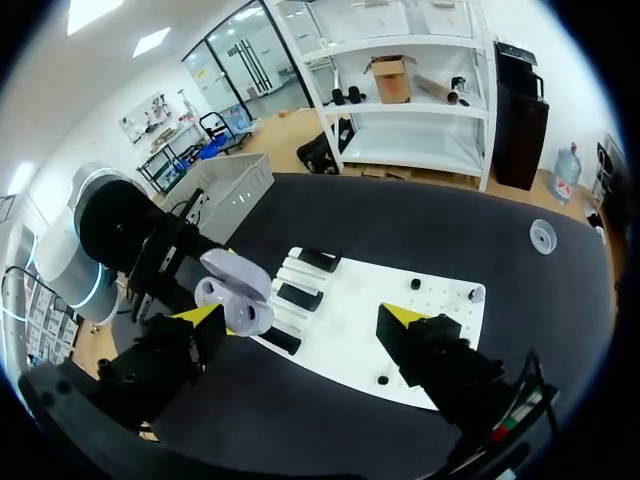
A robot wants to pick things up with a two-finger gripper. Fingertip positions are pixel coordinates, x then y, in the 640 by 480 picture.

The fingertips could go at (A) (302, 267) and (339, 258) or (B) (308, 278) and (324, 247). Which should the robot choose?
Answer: B

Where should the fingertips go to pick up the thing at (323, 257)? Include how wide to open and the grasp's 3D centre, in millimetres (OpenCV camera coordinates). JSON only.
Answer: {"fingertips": [[315, 276], [327, 251]], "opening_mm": 43, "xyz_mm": [19, 43, 300]}

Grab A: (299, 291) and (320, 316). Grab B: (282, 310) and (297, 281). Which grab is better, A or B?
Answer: B

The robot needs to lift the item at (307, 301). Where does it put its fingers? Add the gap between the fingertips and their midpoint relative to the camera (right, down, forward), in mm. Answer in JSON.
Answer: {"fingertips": [[297, 315], [311, 287]], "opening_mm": 43, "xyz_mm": [-4, 90, 271]}

